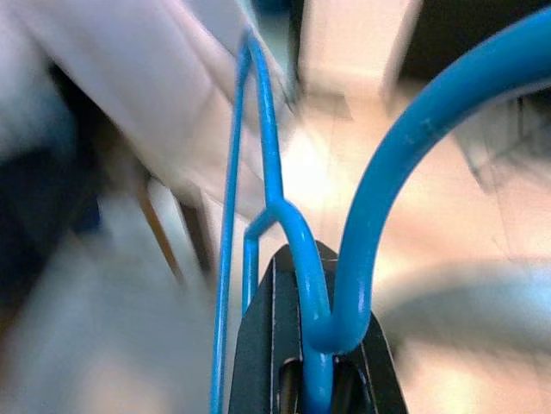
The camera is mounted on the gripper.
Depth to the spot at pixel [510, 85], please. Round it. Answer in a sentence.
Seen from the camera, the spot at pixel [510, 85] lies at a depth of 2 inches.

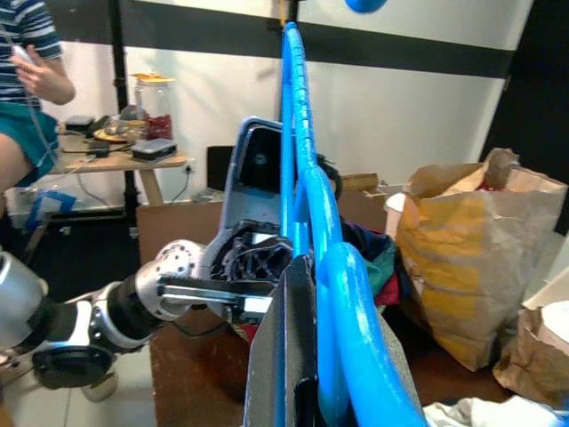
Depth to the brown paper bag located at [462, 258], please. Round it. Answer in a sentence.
Seen from the camera, the brown paper bag located at [462, 258] lies at a depth of 18 inches.

